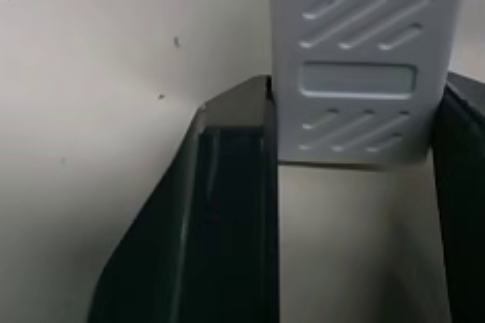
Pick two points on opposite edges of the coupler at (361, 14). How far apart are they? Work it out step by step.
Real size ≈ 1.9 cm
Endpoints: (269, 13), (458, 16)
Size in pixels = sqrt((458 - 269)^2 + (16 - 13)^2) = 189 px
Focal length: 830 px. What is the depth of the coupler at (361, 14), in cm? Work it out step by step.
Depth = focal length * real size / size in pixels = 830 * 1.9 / 189 = 8.3 cm
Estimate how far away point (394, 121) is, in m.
0.094
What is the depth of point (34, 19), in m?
0.123
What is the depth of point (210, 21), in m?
0.123
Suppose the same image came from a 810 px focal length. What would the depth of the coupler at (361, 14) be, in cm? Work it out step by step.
Depth = focal length * real size / size in pixels = 810 * 1.9 / 189 = 8.1 cm
